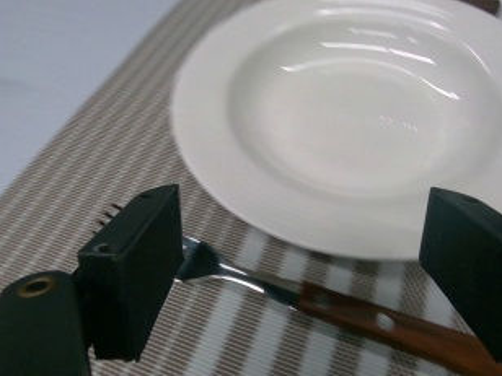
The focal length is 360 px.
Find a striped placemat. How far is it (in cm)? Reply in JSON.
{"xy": [225, 332], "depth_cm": 15.9}
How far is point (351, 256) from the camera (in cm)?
13.8
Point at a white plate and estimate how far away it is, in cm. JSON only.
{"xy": [364, 95], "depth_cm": 23.1}
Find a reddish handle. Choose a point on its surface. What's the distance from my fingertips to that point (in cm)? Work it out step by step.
Where the fingertips would meet: pixel (294, 201), depth ~ 11.2 cm
Reddish handle: pixel (450, 347), depth ~ 14.1 cm
Forward = object depth - fingertip depth = 14.1 - 11.2 = 2.9 cm
Right of the fingertips ~ 6.5 cm
Down from the fingertips ~ 6.1 cm
Total distance = sqrt(forward**2 + right**2 + down**2) = sqrt(2.9**2 + 6.5**2 + 6.1**2) = 9.4 cm
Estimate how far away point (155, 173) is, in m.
0.212
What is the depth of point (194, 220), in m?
0.193
